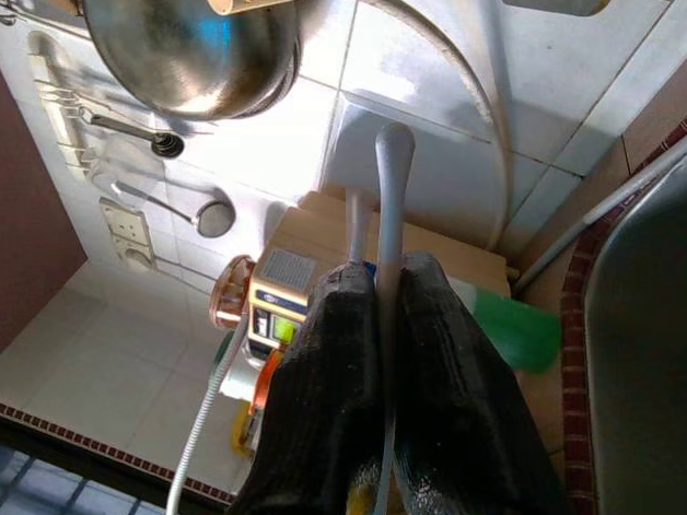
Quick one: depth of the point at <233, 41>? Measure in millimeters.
347 millimeters
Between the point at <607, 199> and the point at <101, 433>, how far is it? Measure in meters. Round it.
1.00 meters
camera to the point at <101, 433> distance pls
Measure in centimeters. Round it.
92 centimeters
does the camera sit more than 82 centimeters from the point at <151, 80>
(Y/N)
N
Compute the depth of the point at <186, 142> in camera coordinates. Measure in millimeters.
587 millimeters
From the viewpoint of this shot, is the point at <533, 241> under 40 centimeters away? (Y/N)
N
